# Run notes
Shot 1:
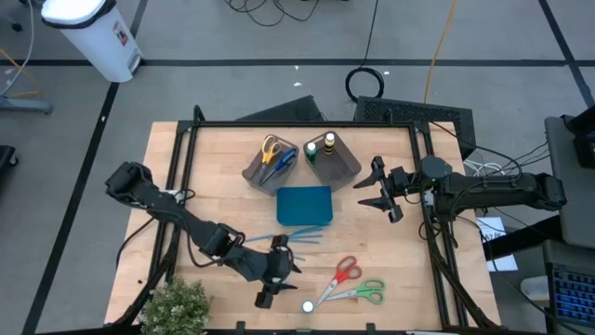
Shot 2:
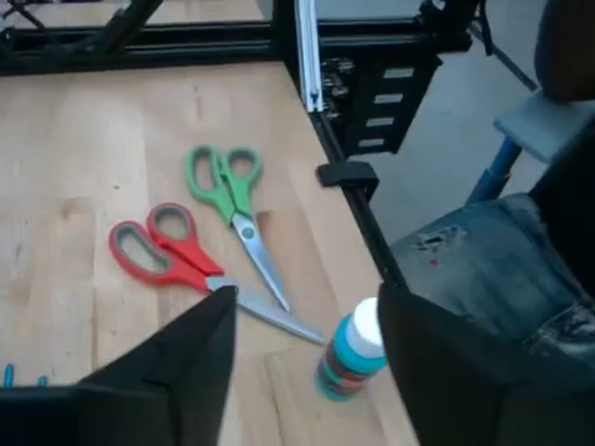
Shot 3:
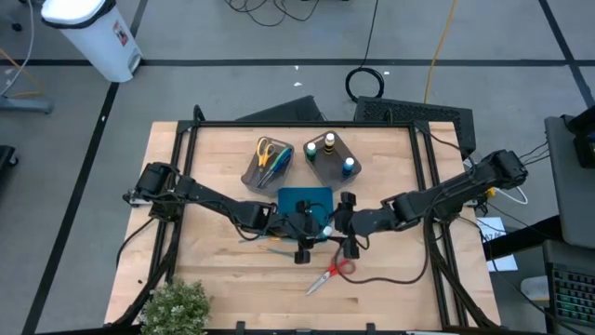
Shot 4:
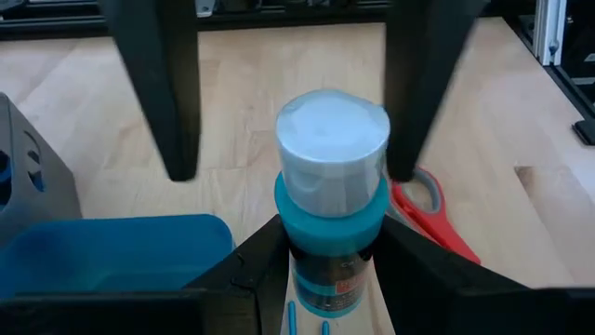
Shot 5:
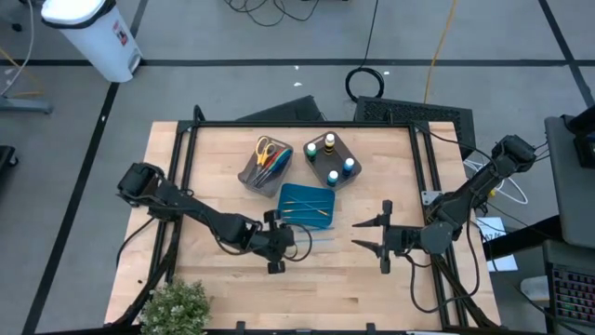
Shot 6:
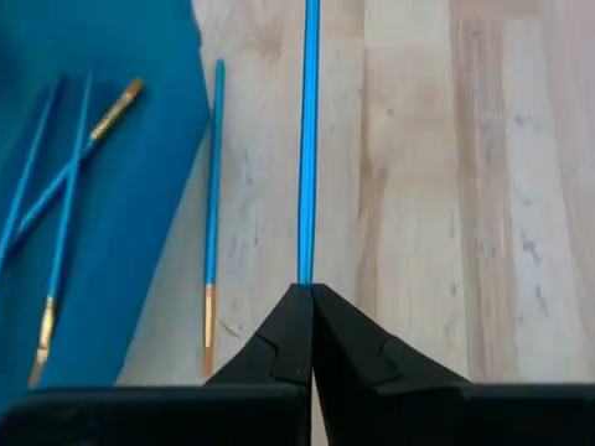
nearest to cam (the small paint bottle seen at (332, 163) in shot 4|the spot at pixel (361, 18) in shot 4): the small paint bottle seen at (332, 163) in shot 4
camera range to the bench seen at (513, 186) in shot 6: 19.9 cm
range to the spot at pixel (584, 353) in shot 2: 50.6 cm
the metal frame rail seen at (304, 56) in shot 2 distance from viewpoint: 46.8 cm
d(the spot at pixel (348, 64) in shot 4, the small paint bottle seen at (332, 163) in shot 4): 32.6 cm
